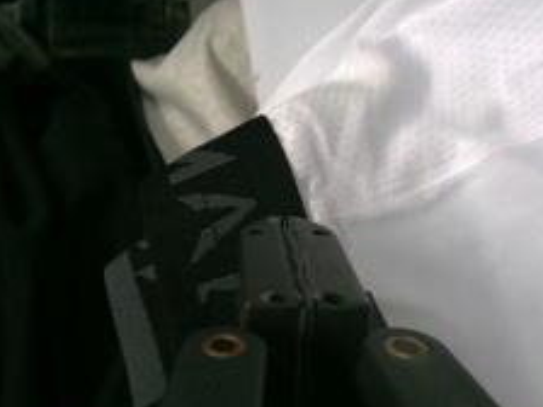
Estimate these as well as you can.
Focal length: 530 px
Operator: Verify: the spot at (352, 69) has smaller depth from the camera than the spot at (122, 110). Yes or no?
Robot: yes
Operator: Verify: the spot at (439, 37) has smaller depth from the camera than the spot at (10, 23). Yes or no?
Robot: yes
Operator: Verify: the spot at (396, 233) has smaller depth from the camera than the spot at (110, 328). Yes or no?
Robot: yes
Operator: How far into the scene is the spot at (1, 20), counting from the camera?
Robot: about 0.470 m
